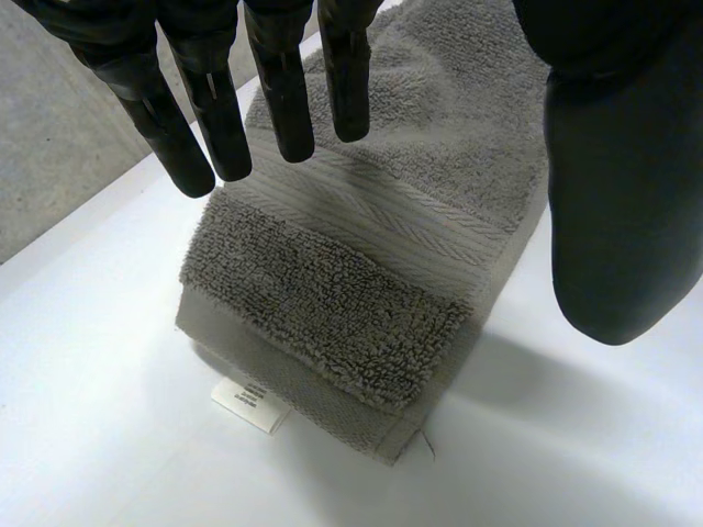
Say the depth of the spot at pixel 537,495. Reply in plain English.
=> The camera is 13.2 cm from the spot at pixel 537,495.
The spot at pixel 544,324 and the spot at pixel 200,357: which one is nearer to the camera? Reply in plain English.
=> It looks like the spot at pixel 544,324 is nearer.
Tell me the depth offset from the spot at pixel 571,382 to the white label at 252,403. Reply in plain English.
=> The white label at 252,403 sits 2.8 cm further back.
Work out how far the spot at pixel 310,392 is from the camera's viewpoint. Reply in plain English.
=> I'd say 17.3 cm.
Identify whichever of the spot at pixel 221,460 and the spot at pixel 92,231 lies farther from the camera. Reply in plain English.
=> The spot at pixel 92,231, it's more distant.
